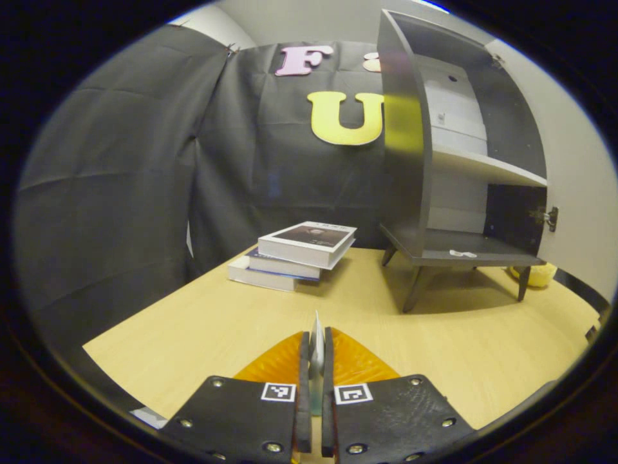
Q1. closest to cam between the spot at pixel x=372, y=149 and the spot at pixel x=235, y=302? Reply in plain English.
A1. Of the spot at pixel x=372, y=149 and the spot at pixel x=235, y=302, the shallower in depth is the spot at pixel x=235, y=302.

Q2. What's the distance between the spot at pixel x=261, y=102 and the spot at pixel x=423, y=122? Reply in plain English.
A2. The Euclidean distance from the spot at pixel x=261, y=102 to the spot at pixel x=423, y=122 measures 73.3 centimetres.

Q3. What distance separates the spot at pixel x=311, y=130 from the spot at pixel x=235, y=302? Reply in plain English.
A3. The estimated distance from the spot at pixel x=235, y=302 to the spot at pixel x=311, y=130 is 70.2 centimetres.

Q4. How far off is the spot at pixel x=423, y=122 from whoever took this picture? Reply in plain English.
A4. The camera's distance to the spot at pixel x=423, y=122 comes out to 25.4 centimetres.

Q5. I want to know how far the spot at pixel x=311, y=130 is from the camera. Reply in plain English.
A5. The spot at pixel x=311, y=130 appears at a camera distance of 70.3 centimetres.

